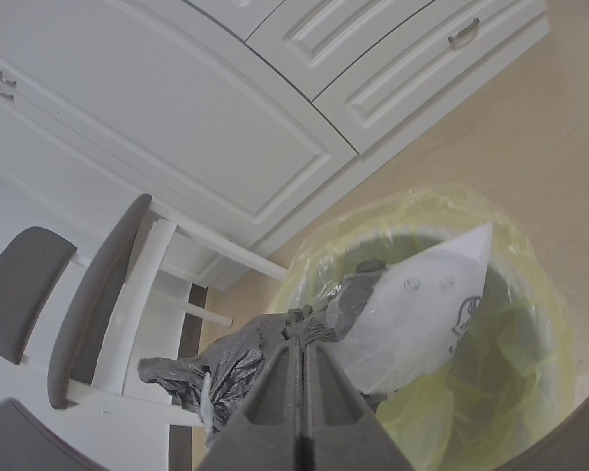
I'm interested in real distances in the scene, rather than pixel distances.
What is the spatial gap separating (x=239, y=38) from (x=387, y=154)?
0.444m

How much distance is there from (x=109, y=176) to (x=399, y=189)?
0.769 m

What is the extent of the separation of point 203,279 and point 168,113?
64.1 centimetres

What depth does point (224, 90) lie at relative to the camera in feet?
1.234

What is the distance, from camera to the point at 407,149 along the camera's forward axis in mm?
501

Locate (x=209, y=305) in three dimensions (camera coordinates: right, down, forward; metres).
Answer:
(-0.420, 0.345, 0.993)

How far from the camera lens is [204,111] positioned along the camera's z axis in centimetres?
40.3

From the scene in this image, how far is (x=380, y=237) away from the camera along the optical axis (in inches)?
6.47

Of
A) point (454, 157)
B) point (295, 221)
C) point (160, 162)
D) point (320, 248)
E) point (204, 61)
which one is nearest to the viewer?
point (320, 248)

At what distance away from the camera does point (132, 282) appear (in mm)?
278

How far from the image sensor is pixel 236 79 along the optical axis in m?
0.364

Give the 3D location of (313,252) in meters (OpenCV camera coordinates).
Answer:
(0.019, 0.017, 0.208)

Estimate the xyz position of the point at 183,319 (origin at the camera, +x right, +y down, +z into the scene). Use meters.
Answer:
(-0.526, 0.400, 0.906)

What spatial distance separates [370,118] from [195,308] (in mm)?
781

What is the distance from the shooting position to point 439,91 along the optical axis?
39.2 centimetres

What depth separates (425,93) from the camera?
15.44 inches

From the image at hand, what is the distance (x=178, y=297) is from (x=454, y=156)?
1.186 metres

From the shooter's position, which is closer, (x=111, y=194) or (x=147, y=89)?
(x=147, y=89)

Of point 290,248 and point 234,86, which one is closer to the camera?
point 234,86

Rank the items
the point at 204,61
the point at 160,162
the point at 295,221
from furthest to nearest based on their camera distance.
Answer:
the point at 295,221 → the point at 160,162 → the point at 204,61

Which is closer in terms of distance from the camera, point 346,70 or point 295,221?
point 346,70

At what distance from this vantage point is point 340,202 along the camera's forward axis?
0.617 metres

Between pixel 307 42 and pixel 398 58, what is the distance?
196 millimetres
